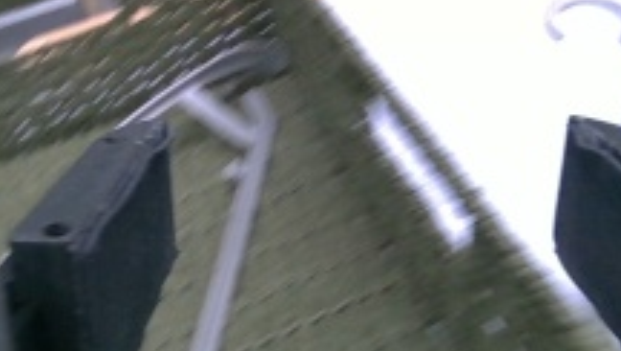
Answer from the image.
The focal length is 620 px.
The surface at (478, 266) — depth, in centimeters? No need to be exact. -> The distance from the camera to the surface at (478, 266) is 21 centimeters.
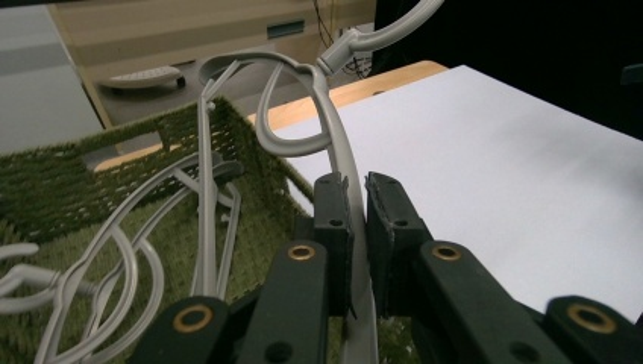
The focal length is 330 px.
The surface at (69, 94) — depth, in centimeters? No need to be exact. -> The distance from the camera to the surface at (69, 94) is 119 centimeters.
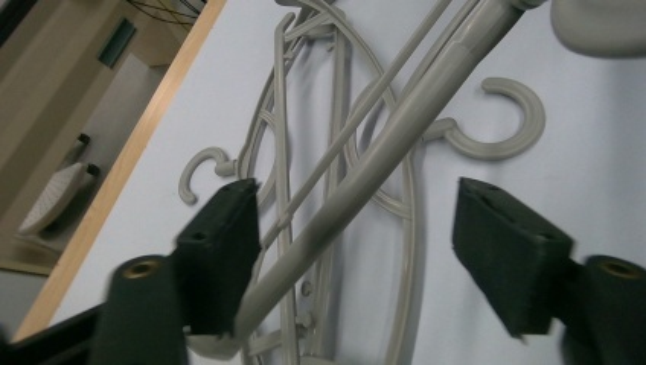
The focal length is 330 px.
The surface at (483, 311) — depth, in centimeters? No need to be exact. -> The distance from the camera to the surface at (483, 311) is 18 centimeters.
